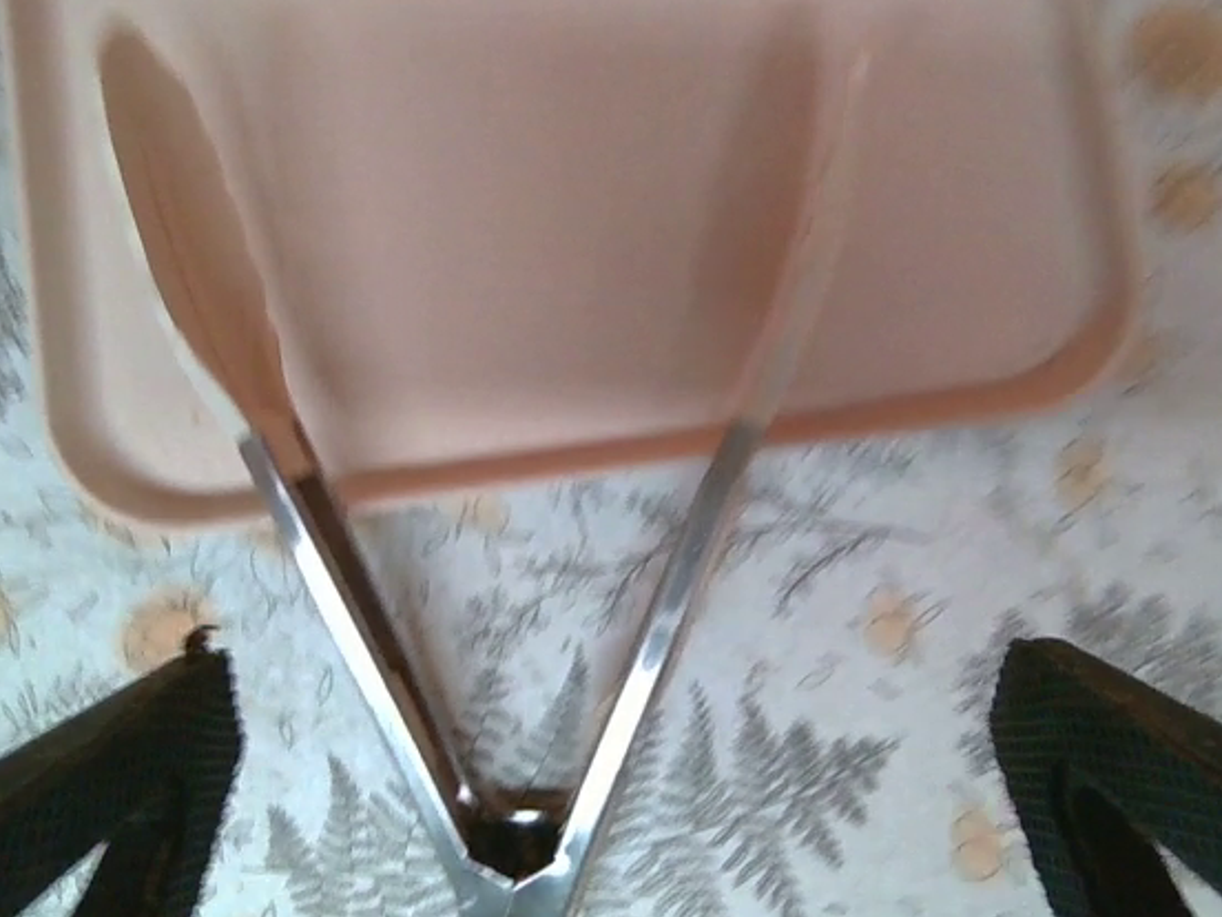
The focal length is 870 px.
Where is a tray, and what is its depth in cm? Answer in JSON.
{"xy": [505, 96], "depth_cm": 22.0}
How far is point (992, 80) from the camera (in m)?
0.222
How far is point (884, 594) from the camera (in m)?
0.216
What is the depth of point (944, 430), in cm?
21.9
